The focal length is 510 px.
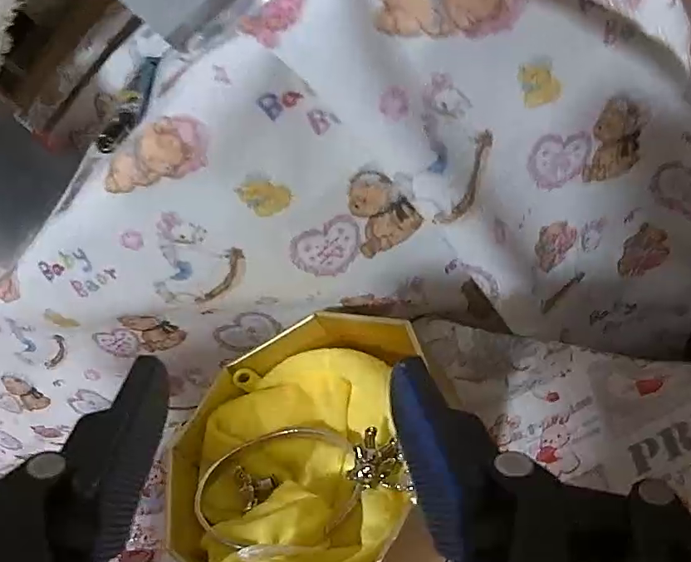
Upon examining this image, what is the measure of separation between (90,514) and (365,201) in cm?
14.6

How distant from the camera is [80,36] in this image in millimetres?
238

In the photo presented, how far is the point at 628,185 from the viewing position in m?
0.188

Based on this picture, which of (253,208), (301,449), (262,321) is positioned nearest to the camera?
(253,208)

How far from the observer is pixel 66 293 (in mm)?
207

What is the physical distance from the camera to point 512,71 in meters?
0.149

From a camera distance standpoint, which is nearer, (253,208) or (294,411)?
(253,208)

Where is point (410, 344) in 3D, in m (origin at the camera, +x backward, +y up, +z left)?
(-0.190, -0.024, -0.025)

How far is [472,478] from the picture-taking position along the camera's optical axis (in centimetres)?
8.0

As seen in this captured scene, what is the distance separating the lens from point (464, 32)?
0.448 feet

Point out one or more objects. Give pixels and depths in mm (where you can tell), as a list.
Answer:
- small gold charm (372, 460): 168 mm
- thin bangle (260, 444)

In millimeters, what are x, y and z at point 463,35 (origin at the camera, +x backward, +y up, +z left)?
(-137, 72, -37)

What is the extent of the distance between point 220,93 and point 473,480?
0.131 metres

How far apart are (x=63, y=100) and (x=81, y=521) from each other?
0.874 ft

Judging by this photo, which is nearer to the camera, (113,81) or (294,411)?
(294,411)

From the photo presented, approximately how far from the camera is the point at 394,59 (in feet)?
0.458

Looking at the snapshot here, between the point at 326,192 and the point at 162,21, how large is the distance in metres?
0.095

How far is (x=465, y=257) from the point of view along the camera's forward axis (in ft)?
0.575
